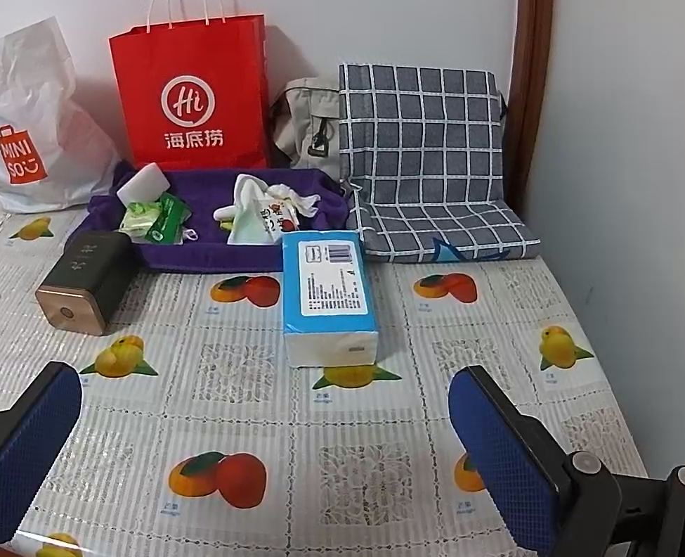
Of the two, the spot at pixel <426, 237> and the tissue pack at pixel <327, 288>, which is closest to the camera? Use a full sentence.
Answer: Comparing the spot at pixel <426, 237> and the tissue pack at pixel <327, 288>, the smaller distance from the camera belongs to the tissue pack at pixel <327, 288>.
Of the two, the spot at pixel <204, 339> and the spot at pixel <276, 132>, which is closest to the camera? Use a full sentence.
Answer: Comparing the spot at pixel <204, 339> and the spot at pixel <276, 132>, the smaller distance from the camera belongs to the spot at pixel <204, 339>.
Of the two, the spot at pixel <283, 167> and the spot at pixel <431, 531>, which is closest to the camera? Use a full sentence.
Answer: Comparing the spot at pixel <283, 167> and the spot at pixel <431, 531>, the smaller distance from the camera belongs to the spot at pixel <431, 531>.
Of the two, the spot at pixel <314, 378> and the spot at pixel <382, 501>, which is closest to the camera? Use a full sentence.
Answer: Comparing the spot at pixel <314, 378> and the spot at pixel <382, 501>, the smaller distance from the camera belongs to the spot at pixel <382, 501>.
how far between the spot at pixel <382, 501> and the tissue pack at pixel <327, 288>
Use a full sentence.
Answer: In the real scene, the spot at pixel <382, 501> and the tissue pack at pixel <327, 288> are separated by 8.4in, point to point.
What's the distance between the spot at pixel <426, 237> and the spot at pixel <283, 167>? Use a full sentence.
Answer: Going straight from the spot at pixel <426, 237> to the spot at pixel <283, 167> covers 11.8in.
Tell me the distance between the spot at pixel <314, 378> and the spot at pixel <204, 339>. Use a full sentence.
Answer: The straight-line distance between the spot at pixel <314, 378> and the spot at pixel <204, 339> is 5.1in.
